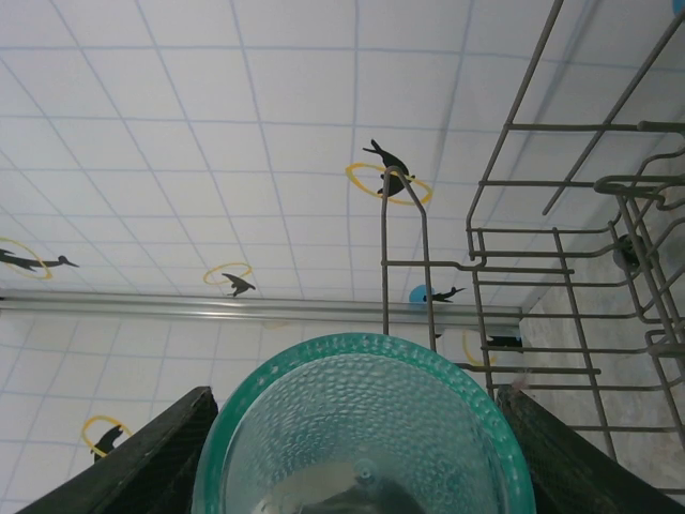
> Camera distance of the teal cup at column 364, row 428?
9 centimeters
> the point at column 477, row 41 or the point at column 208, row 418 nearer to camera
the point at column 208, row 418
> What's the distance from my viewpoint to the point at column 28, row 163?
48 centimeters
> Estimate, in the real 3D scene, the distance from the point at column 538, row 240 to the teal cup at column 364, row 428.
54 centimeters
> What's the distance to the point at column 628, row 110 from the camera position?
37 centimeters
